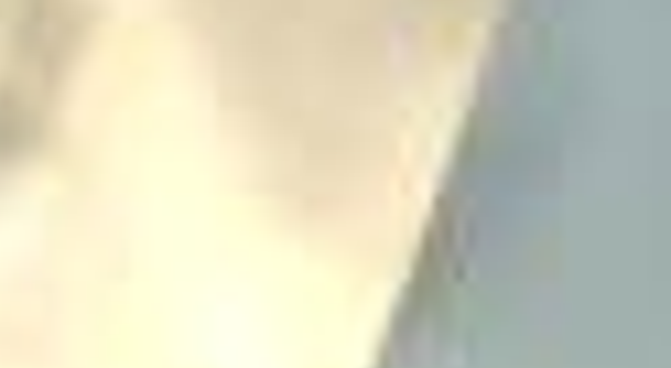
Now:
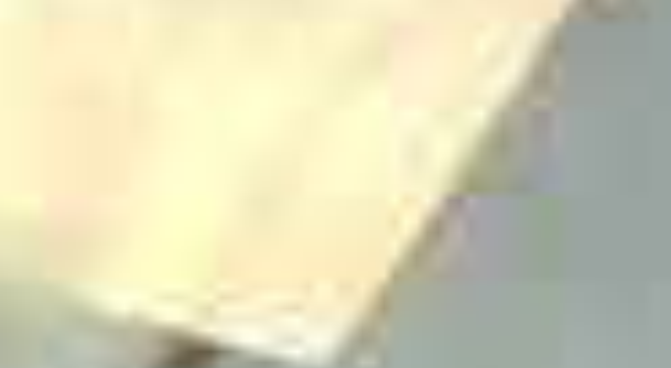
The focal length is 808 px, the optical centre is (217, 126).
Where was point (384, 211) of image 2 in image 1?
out of view
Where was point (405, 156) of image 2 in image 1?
out of view
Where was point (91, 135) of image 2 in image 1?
out of view
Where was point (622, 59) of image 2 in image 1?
[562, 343]
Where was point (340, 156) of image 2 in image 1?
out of view
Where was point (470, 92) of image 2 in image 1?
out of view
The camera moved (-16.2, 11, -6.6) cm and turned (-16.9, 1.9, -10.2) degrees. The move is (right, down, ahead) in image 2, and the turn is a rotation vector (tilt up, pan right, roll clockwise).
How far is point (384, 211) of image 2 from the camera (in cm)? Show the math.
In image 1: out of view, so can't triangulate
Depth by eye ≈ 41.0 cm
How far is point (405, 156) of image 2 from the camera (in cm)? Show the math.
In image 1: out of view, so can't triangulate
Depth by eye ≈ 39.8 cm
